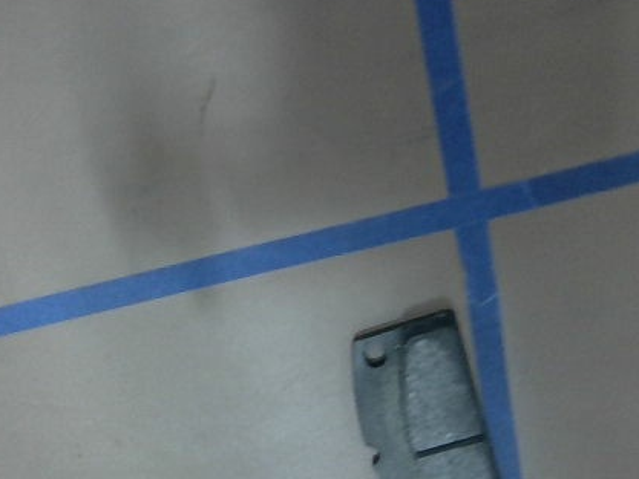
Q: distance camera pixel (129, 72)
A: 20.8 centimetres
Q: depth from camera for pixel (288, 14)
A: 20.5 centimetres
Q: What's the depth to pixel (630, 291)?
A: 23.7 centimetres
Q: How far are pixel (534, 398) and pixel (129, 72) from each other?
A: 17.1 centimetres
